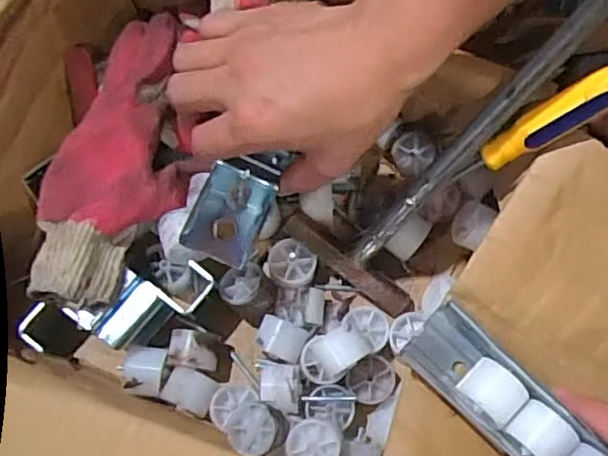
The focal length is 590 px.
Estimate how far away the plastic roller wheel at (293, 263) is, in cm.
43.2
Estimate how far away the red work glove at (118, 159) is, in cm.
40.3
